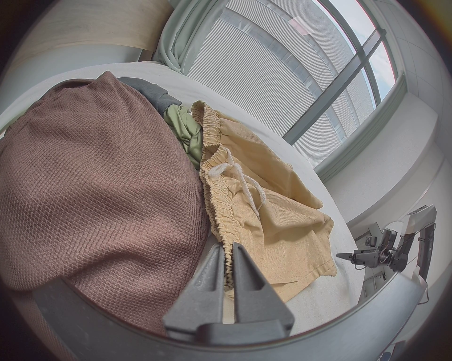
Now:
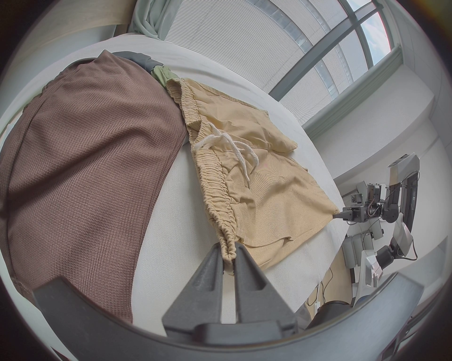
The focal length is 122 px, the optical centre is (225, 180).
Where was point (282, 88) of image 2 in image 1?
[294, 133]
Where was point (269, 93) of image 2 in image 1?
[283, 137]
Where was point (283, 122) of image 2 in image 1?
[302, 172]
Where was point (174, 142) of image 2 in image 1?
[190, 259]
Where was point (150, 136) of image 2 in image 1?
[148, 261]
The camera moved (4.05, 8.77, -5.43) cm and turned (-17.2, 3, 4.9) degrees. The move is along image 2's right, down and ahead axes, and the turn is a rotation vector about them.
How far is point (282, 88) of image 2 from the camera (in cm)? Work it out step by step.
Same point in image 1: (294, 133)
Lens distortion: too large to triangulate
Estimated depth: about 111.7 cm
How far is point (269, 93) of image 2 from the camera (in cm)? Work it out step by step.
Same point in image 1: (283, 137)
Lens distortion: too large to triangulate
Estimated depth: about 123.6 cm
